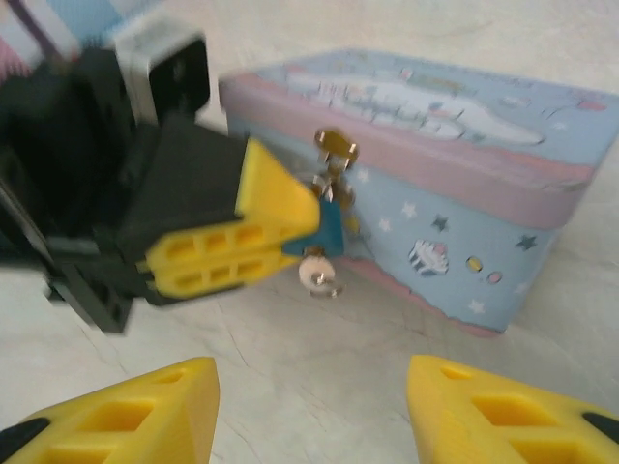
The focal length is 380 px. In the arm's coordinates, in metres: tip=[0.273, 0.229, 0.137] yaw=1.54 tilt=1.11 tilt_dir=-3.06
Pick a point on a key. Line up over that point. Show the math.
Key: pixel (316, 275)
Where the gripper would land: (367, 447)
Gap right in the image ≈ -0.004 m
Gap up in the image ≈ 0.048 m
Image right, in the arm's axes = (cos(yaw), sin(yaw)) = (cos(1.54), sin(1.54)) = (0.031, 1.000)
Image up, in the arm's axes = (-sin(yaw), cos(yaw)) = (-1.000, 0.031)
Move = gap right × image right + gap up × image up = -0.004 × (0.031, 1.000) + 0.048 × (-1.000, 0.031) = (-0.048, -0.003) m
New position = tip + move = (0.273, 0.229) + (-0.048, -0.003) = (0.225, 0.226) m
Distance to move = √((-0.048)² + (-0.003)²) = 0.048 m
Lined up before moving (within 0.02 m)? 0.048 ≥ 0.02, so no
